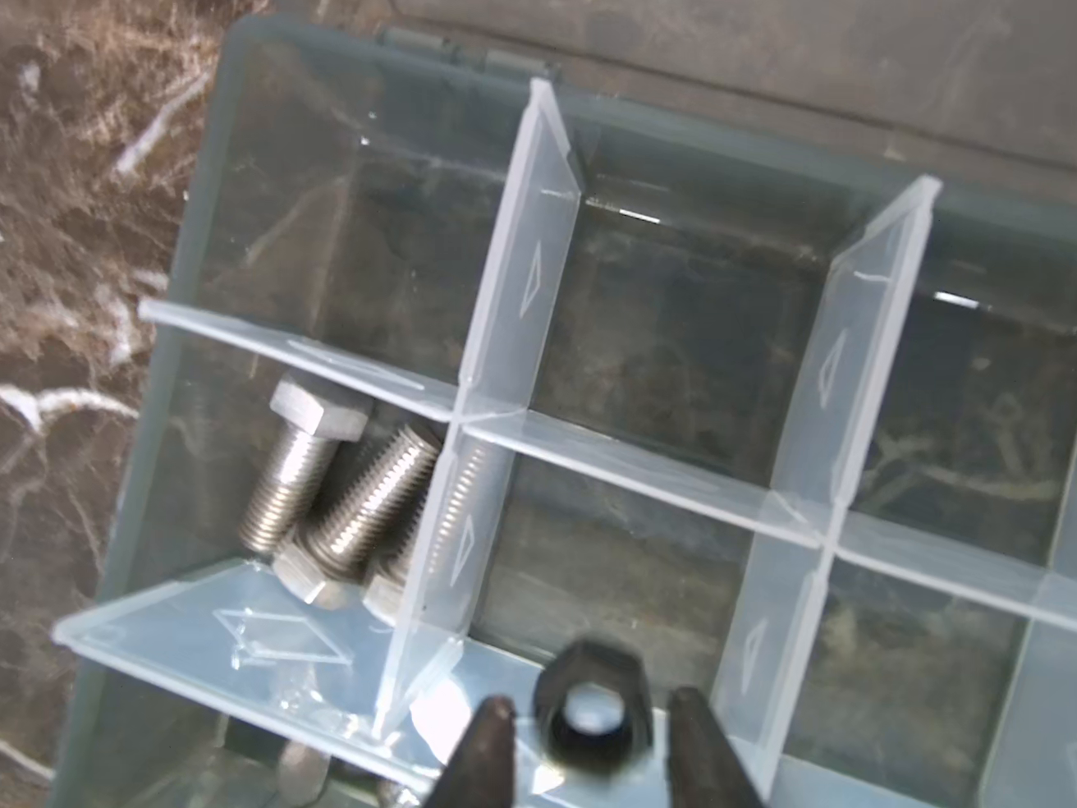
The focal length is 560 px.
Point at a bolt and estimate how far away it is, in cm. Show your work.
Pixel: (338, 539)
Opposite edges: (319, 564), (437, 441)
Size in pixels = sqrt((437 - 319)^2 + (564 - 441)^2) = 170 px
Actual size: about 4.3 cm
Depth = focal length * actual size / size in pixels = 560 * 4.3 / 170 = 14.2 cm
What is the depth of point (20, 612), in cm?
18.7
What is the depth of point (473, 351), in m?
0.106
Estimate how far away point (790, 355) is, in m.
0.154
